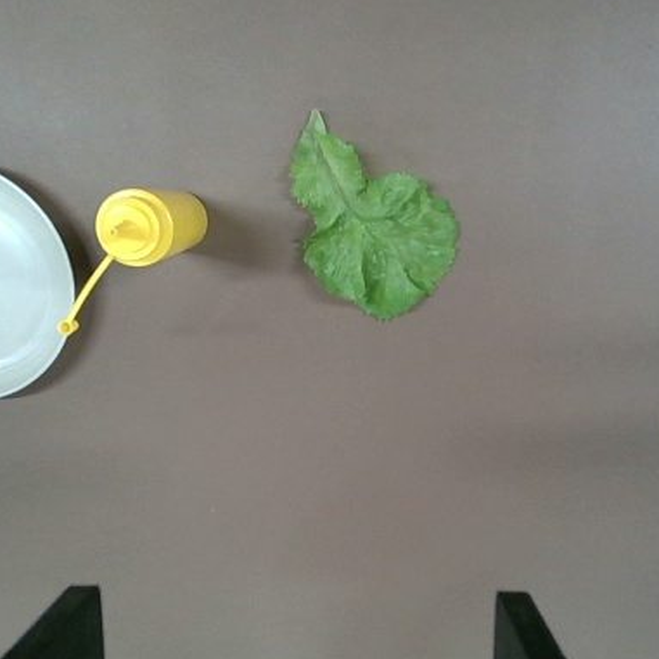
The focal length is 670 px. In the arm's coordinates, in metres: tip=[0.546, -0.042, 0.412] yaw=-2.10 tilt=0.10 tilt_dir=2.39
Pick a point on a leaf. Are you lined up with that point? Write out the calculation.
Leaf: pixel (381, 246)
Going straight down, the gripper lands at: (341, 330)
Offset right in the picture ≈ 0.034 m
Offset up in the picture ≈ 0.071 m
Picture right, in the arm's axes = (cos(yaw), sin(yaw)) = (cos(-2.10), sin(-2.10)) = (-0.505, -0.863)
Picture up, in the arm's axes = (-sin(yaw), cos(yaw)) = (0.863, -0.505)
Move = offset right * picture right + offset up * picture up = 0.034 * (-0.505, -0.863) + 0.071 * (0.863, -0.505) = (0.044, -0.065) m
Goal = tip + move = (0.546, -0.042) + (0.044, -0.065) = (0.590, -0.107) m
Length of the move = sqrt(0.044^2 + (-0.065)^2) = 0.078 m
Lined up (within 0.02 m)? 0.078 >= 0.02, so no
